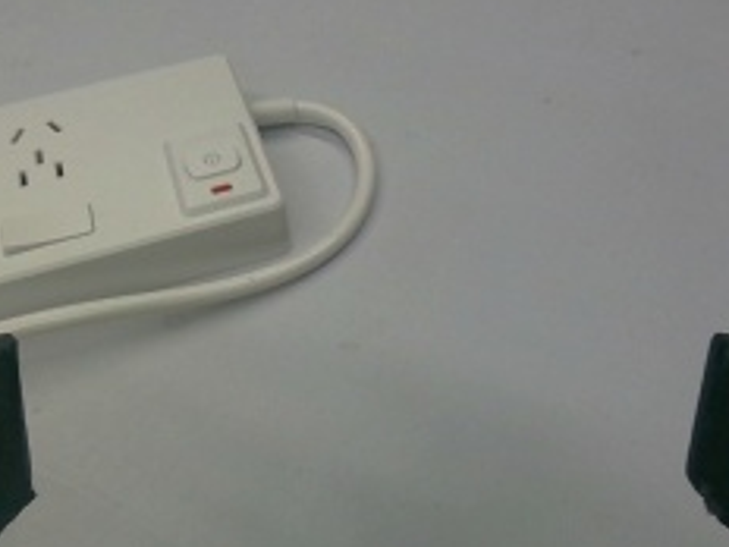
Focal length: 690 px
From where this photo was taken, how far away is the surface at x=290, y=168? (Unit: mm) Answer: 266 mm
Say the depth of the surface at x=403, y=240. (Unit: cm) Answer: 24.6 cm
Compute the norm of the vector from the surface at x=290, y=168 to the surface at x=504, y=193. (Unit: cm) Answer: 8.1 cm
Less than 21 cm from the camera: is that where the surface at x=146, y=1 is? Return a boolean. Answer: false
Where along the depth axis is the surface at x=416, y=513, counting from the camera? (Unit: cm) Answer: 18.8 cm
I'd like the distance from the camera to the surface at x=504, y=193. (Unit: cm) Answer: 26.2 cm
